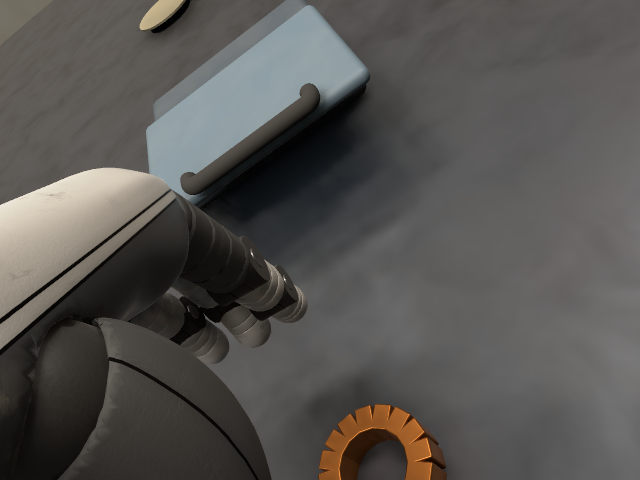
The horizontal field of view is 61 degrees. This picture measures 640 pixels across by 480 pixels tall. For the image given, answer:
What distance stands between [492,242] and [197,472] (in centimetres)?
23.0

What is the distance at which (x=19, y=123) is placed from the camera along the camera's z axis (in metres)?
0.925

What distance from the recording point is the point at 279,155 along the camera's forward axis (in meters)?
0.453

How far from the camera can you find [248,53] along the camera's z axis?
0.448 metres

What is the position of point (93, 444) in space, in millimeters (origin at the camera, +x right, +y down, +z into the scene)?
(-38, 35, 92)

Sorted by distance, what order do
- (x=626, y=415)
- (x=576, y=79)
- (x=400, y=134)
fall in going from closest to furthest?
(x=626, y=415) → (x=576, y=79) → (x=400, y=134)

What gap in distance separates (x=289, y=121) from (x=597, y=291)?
20.0 cm

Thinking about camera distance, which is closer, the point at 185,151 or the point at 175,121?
the point at 185,151

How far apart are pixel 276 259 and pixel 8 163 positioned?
647 mm

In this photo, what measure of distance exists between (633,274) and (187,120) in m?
0.333

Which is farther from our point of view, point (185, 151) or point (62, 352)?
point (185, 151)

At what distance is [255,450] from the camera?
0.380ft

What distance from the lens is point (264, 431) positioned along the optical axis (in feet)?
0.993

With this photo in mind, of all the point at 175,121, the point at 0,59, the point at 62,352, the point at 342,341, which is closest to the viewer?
the point at 62,352

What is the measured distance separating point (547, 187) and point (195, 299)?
19.7cm

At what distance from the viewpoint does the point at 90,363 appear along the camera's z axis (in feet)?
0.315

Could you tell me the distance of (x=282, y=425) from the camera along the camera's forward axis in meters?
0.299

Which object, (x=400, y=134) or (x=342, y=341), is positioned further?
(x=400, y=134)

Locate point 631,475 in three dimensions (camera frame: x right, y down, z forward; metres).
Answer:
(0.118, 0.089, 0.204)

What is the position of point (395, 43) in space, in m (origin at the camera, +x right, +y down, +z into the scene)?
(0.064, -0.166, 0.458)

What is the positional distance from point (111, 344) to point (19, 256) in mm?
23

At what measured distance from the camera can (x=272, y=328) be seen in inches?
13.55

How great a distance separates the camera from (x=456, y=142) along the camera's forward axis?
0.353 meters
